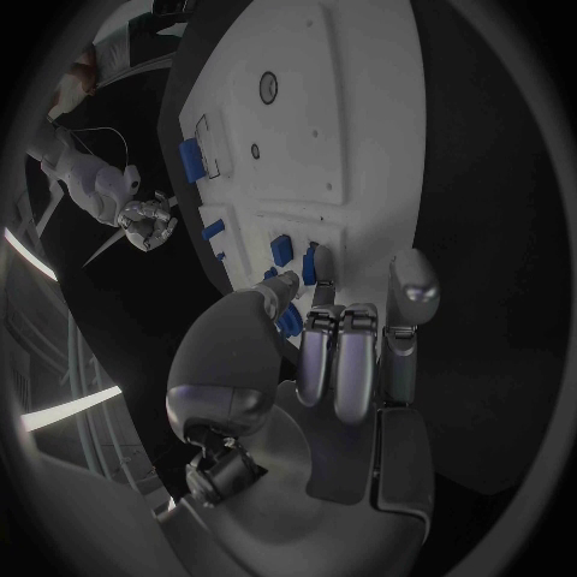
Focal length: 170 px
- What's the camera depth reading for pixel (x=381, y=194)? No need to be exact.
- 93 mm.
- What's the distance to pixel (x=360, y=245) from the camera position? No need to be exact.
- 124 mm.
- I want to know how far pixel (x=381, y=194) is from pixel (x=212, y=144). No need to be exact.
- 204 mm.
